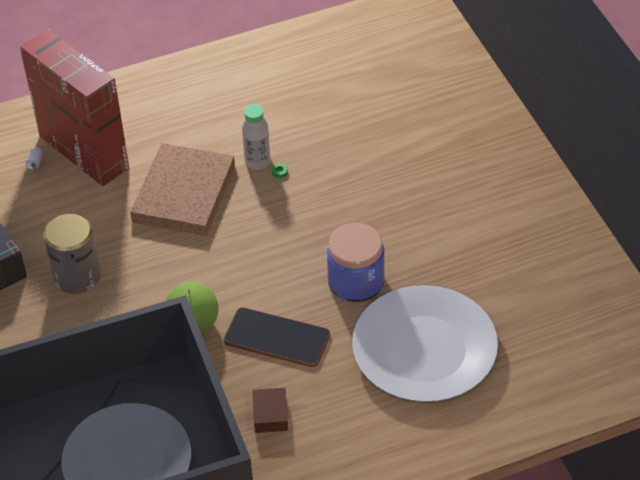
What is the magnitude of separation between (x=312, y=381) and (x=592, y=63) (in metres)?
0.631

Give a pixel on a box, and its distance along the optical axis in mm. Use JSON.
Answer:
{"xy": [75, 106], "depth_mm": 2663}

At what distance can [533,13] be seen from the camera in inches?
106.39

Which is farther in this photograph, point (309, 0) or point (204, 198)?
point (309, 0)

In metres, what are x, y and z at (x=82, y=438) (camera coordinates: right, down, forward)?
(-0.338, 0.282, 2.426)

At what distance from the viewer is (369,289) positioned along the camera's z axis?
257.3cm

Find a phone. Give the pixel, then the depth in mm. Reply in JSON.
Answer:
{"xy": [277, 337], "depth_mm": 2546}

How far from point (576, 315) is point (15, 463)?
2.810ft

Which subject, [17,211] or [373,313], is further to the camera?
[17,211]

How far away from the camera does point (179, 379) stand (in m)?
2.507

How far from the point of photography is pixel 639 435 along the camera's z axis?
282.3cm

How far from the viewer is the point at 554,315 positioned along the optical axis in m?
2.569

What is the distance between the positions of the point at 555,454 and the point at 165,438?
21.88 inches

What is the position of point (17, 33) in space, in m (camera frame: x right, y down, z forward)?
(-0.722, -0.493, 4.069)

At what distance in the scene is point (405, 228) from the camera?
269.1cm

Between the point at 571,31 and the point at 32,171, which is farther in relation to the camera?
the point at 32,171

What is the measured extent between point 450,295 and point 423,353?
0.108m

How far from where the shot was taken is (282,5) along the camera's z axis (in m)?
4.108

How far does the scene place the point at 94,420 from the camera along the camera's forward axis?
2.442 metres
